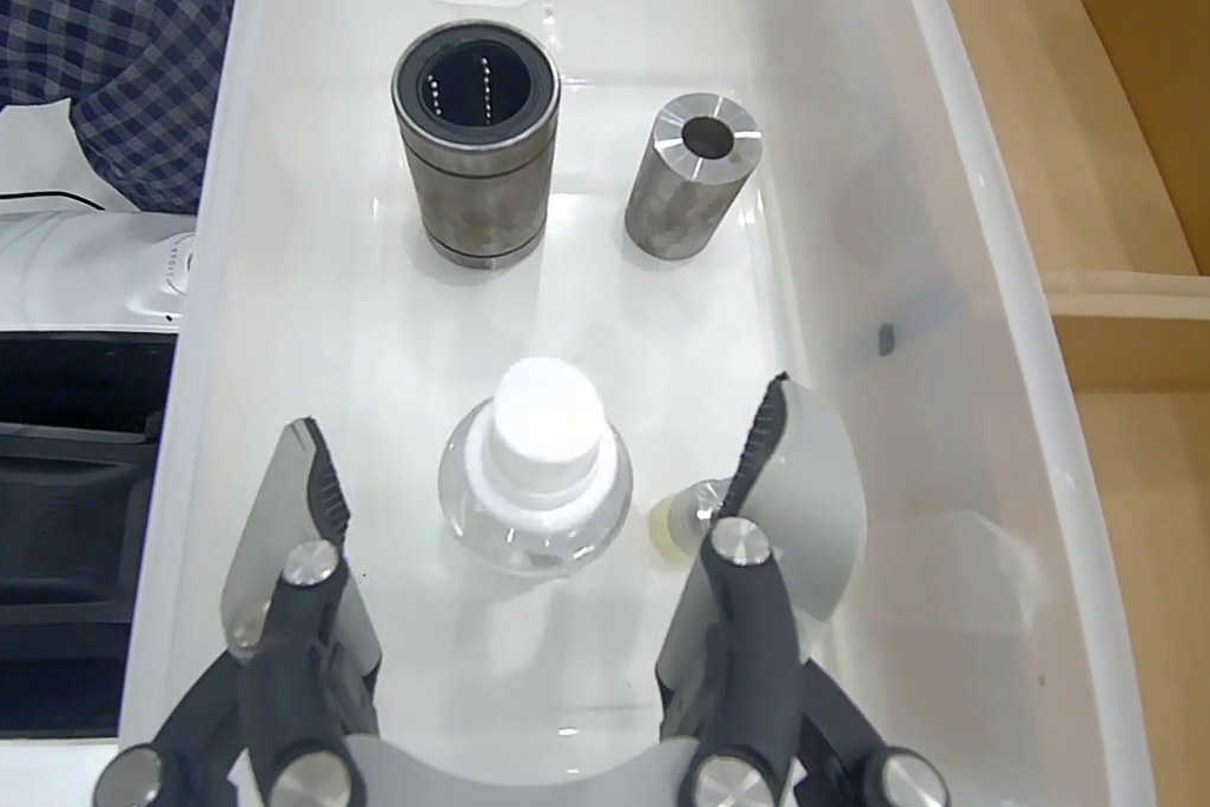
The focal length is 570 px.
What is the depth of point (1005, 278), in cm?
12.8
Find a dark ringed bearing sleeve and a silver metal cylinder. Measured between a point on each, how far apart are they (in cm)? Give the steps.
Dark ringed bearing sleeve: pixel (474, 151), depth ≈ 16.3 cm
Silver metal cylinder: pixel (694, 178), depth ≈ 18.5 cm
Offset across the image ≈ 7.1 cm
Depth offset = 18.5 − 16.3 = 2.2 cm
Straight-line distance = √(offset across the image² + depth offset²) = √(7.1² + 2.2²) = 7.4 cm
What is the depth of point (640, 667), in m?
0.196
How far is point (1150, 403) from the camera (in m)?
0.224
